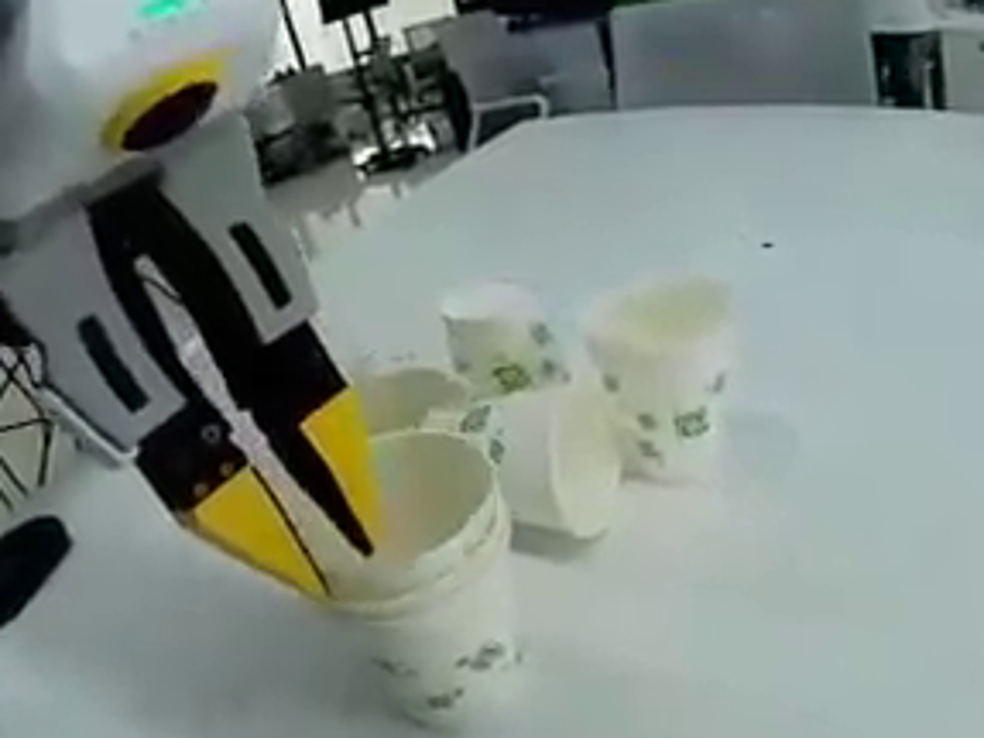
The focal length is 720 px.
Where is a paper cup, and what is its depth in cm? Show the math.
Pixel: (505, 344)
Endpoints: (451, 346), (549, 329)
Size in the image = sqrt((549 - 451)^2 + (346 - 329)^2) = 99 px
Physical size ≈ 5.3 cm
Depth = focal length * physical size / size in the image = 720 * 5.3 / 99 = 38.5 cm
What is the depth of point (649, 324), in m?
0.330
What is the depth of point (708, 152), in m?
0.813
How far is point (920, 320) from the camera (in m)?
0.418
